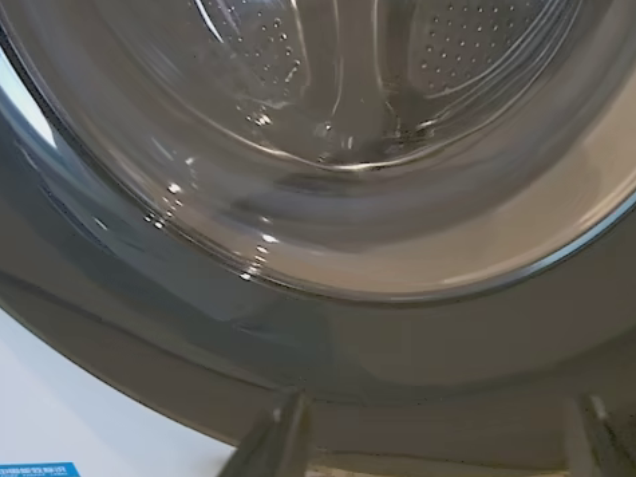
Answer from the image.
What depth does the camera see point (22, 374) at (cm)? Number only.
45.2

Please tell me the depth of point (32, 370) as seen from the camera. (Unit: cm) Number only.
45.0

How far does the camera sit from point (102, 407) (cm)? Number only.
46.6

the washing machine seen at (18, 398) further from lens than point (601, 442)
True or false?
true

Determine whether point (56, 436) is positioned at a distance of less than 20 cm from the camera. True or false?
false

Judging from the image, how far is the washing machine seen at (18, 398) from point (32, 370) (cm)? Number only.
3.2

